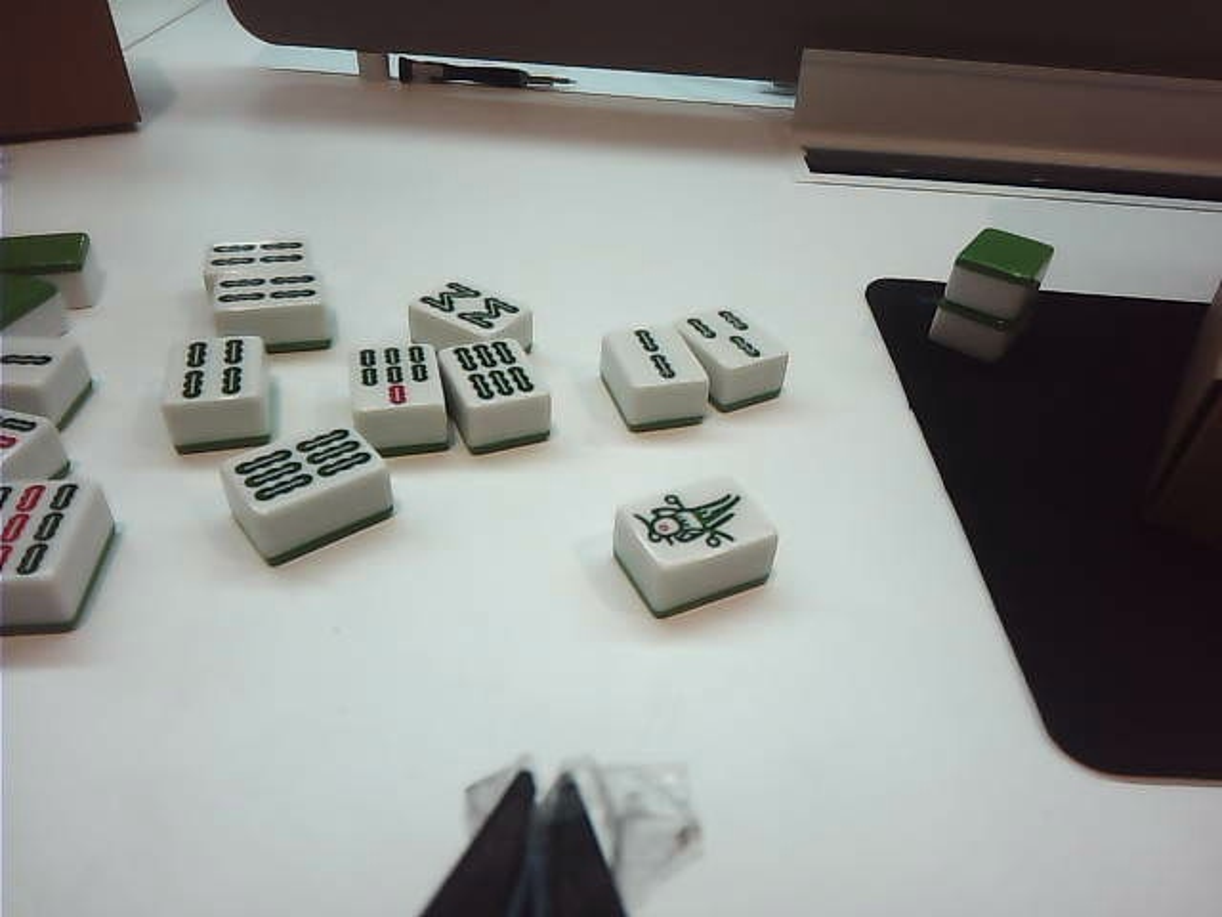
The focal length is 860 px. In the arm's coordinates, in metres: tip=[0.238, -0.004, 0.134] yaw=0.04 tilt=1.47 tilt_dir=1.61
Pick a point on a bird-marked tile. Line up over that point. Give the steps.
Bird-marked tile: at (697, 545)
Where the gripper would land: below the image
Error right in the image ≈ 0.032 m
Error up in the image ≈ 0.146 m
Image right, in the arm's axes = (cos(yaw), sin(yaw)) = (cos(0.04), sin(0.04)) = (0.999, 0.040)
Image up, in the arm's axes = (-sin(yaw), cos(yaw)) = (-0.040, 0.999)
Move = error right × image right + error up × image up = 0.032 × (0.999, 0.040) + 0.146 × (-0.040, 0.999) = (0.026, 0.147) m
Target = tip + move = (0.238, -0.004) + (0.026, 0.147) = (0.264, 0.143) m
Length of the move = √(0.026² + 0.147²) = 0.149 m
Lined up already (within 0.02 m)? 0.149 ≥ 0.02, so no
